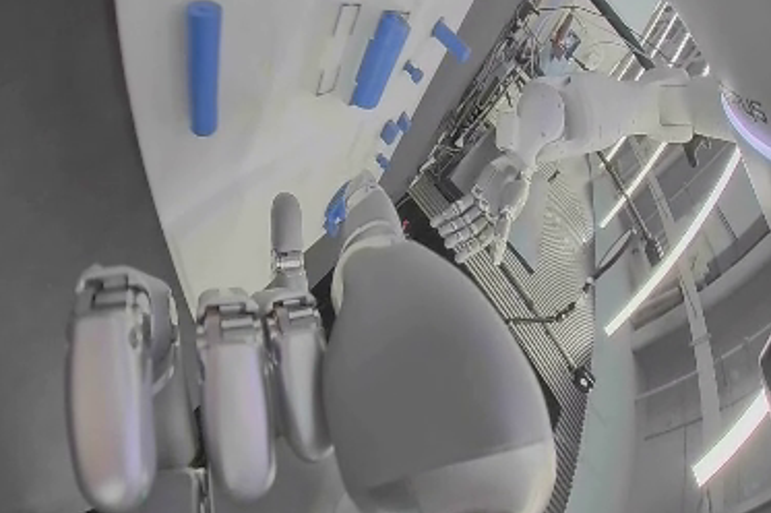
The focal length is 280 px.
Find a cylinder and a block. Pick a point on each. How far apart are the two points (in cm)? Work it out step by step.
Cylinder: at (205, 67), depth: about 9.5 cm
Block: at (379, 58), depth: about 17.7 cm
Gap in the image plane: about 9.3 cm
Depth gap = 17.7 - 9.5 = 8.2 cm
Straight-line distance = sqrt(gap in the image plane^2 + depth gap^2) = sqrt(9.3^2 + 8.2^2) = 12.4 cm
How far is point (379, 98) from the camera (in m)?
0.210
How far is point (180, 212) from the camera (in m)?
0.155
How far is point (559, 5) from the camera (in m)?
0.597
